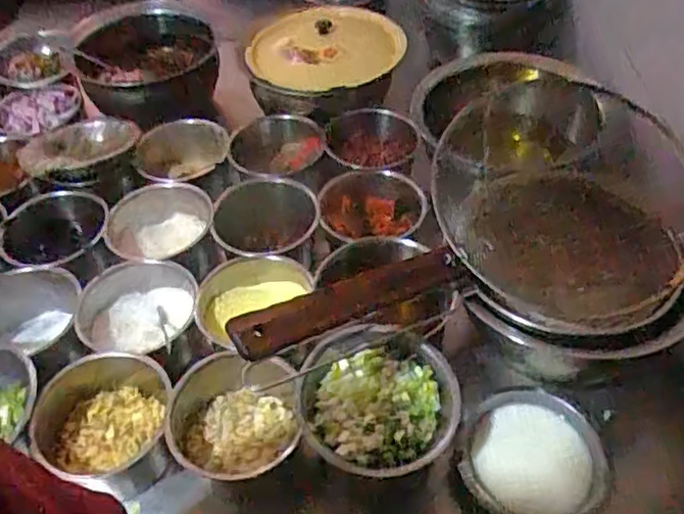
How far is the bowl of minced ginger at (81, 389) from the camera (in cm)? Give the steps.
Endpoints: (29, 425), (162, 425)
True size ≈ 15.6 cm
Size in pixels = 162 - 29 = 133 px
Focal length ≈ 660 px
Depth = focal length × true size / size in pixels = 660 × 15.6 / 133 = 77.4 cm
